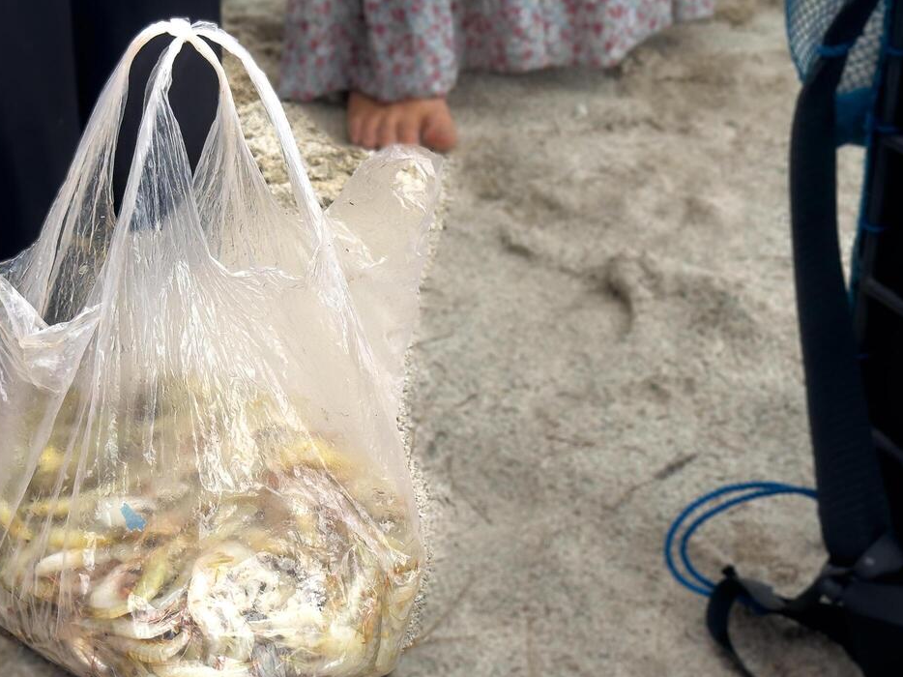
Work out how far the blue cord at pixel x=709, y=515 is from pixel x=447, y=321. 0.31 m
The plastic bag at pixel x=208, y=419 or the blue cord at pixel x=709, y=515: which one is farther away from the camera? the blue cord
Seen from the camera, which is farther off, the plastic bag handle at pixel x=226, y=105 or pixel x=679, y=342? pixel x=679, y=342
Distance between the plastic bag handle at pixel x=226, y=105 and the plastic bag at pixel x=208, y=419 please 0.17 m
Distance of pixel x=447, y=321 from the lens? 1.60 m
